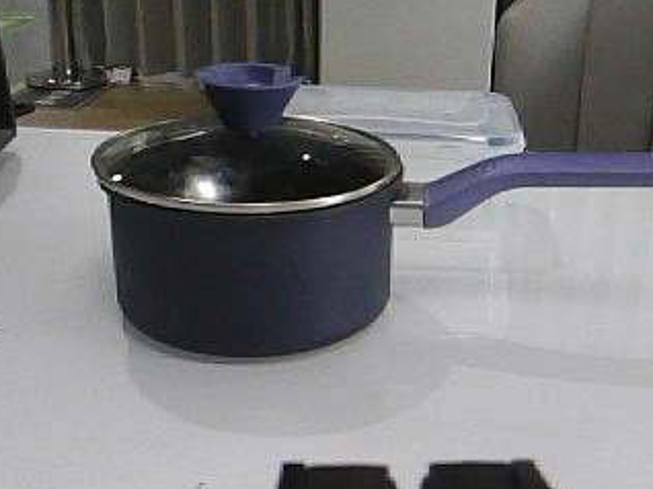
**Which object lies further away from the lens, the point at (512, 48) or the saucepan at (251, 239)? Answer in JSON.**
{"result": "point at (512, 48)"}

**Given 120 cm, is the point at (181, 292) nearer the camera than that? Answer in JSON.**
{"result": true}

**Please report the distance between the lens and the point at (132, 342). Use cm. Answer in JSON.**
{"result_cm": 57}

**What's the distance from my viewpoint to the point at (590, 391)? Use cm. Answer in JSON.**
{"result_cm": 52}

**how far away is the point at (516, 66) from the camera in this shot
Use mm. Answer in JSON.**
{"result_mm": 1588}

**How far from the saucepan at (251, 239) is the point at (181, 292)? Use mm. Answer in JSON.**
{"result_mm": 52}

